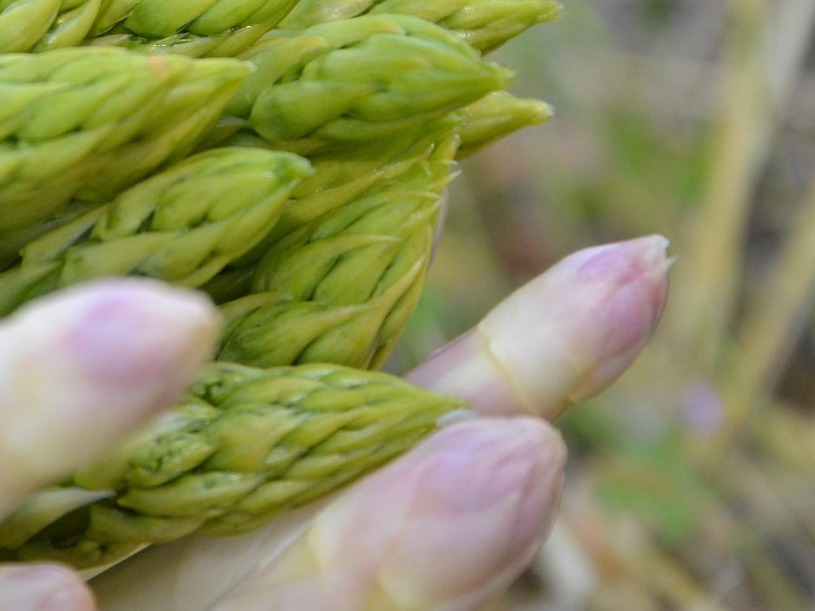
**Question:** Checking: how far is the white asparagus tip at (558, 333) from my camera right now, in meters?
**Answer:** About 0.247 meters

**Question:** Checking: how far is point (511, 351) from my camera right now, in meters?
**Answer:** About 0.248 meters

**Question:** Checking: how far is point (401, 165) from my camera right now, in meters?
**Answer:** About 0.249 meters

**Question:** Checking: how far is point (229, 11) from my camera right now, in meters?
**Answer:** About 0.235 meters

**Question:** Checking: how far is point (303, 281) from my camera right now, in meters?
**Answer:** About 0.243 meters

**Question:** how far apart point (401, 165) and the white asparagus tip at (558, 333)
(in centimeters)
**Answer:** About 2.4 centimeters

